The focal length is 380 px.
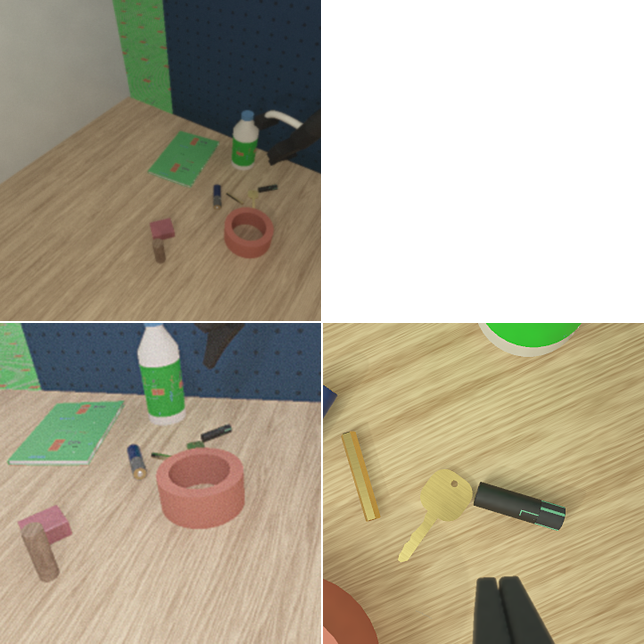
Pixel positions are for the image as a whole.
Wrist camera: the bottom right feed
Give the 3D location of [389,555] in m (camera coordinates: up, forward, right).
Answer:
(-0.042, 0.221, -0.056)

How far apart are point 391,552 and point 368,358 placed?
4.58 inches

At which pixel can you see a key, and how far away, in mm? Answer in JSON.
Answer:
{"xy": [439, 505], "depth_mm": 221}

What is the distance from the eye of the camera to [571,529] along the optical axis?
22.8 centimetres

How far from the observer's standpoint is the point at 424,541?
0.223 metres

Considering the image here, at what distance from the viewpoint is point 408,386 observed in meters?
0.224

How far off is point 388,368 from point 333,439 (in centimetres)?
5.3

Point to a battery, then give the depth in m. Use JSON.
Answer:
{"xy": [519, 506], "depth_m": 0.212}

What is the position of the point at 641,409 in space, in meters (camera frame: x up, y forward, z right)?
(0.043, 0.232, 0.092)

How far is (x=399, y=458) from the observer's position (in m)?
0.223

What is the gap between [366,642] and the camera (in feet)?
0.662

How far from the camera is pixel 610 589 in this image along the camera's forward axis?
0.750 ft

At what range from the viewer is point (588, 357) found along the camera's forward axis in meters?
0.231

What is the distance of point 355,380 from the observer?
0.222 metres
